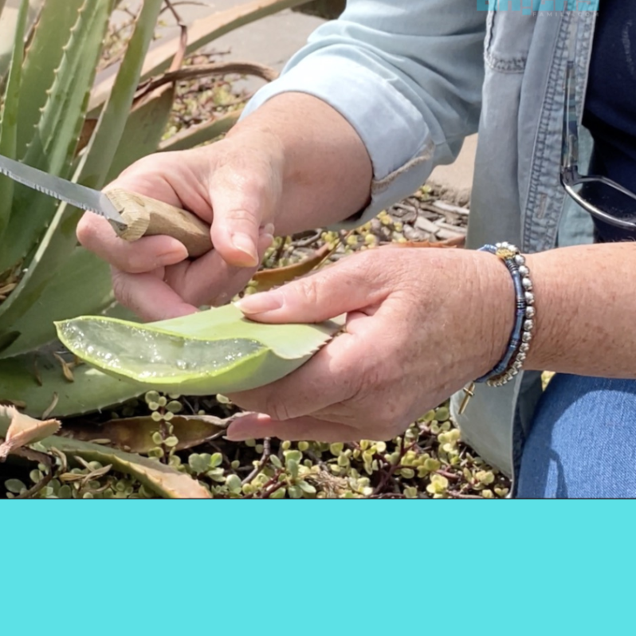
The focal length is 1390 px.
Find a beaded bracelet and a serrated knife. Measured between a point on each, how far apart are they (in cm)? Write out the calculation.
Beaded bracelet: at (520, 320), depth ≈ 81.4 cm
Serrated knife: at (103, 204), depth ≈ 81.5 cm
Gap in the image plane ≈ 25.4 cm
Depth gap = 81.5 - 81.4 = 0.1 cm
Total distance = √(gap in the image plane² + depth gap²) = √(25.4² + 0.1²) = 25.4 cm
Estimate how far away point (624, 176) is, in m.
0.936
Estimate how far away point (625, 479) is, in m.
0.919
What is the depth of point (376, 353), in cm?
78.0
